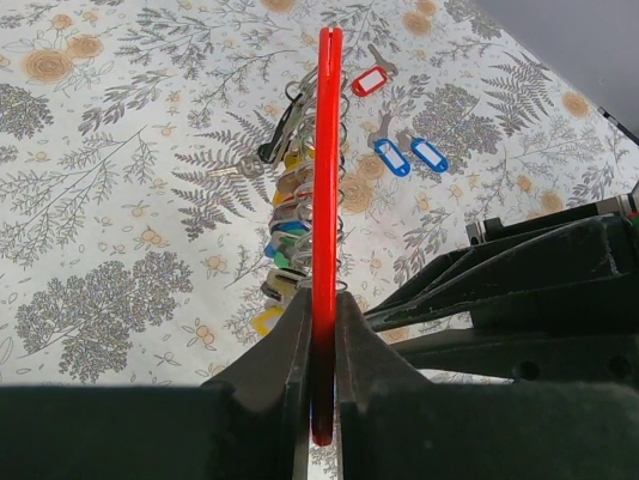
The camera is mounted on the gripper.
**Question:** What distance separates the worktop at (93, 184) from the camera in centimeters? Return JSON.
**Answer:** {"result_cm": 41}

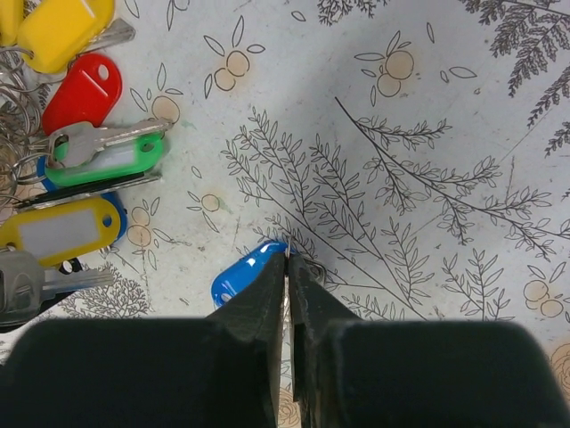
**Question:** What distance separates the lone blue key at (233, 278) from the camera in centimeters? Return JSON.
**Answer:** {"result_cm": 16}

